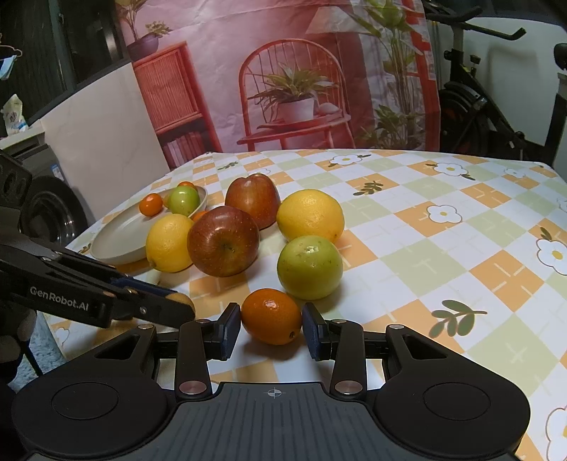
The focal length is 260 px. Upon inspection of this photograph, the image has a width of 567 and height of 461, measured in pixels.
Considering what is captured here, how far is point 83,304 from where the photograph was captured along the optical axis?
10.8cm

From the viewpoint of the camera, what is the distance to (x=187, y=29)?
2.114 ft

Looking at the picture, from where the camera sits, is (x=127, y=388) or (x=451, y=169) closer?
(x=127, y=388)

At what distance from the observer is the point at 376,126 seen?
0.977m

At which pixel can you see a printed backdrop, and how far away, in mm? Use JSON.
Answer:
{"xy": [284, 71], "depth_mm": 804}

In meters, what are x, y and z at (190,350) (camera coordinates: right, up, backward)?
(-0.025, -0.032, -0.076)

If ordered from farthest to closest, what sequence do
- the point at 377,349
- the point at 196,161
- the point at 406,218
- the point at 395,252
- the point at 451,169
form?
the point at 196,161
the point at 451,169
the point at 406,218
the point at 395,252
the point at 377,349

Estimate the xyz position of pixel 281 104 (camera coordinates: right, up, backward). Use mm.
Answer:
(35, 532, -872)

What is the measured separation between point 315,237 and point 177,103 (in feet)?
2.845

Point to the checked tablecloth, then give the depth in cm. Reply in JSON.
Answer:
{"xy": [443, 248], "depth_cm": 19.8}

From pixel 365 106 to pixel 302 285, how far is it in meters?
1.029

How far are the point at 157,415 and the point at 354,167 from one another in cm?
41.0

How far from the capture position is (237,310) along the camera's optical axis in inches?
5.30

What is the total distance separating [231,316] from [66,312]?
8.8 centimetres

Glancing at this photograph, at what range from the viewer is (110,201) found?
121.4 centimetres

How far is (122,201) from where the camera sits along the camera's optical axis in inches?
48.47

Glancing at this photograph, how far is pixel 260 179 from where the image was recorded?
282 mm

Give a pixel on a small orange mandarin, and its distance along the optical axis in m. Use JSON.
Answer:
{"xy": [272, 316], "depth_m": 0.134}

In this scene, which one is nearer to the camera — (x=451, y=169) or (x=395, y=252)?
(x=395, y=252)

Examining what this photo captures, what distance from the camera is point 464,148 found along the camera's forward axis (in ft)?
3.195
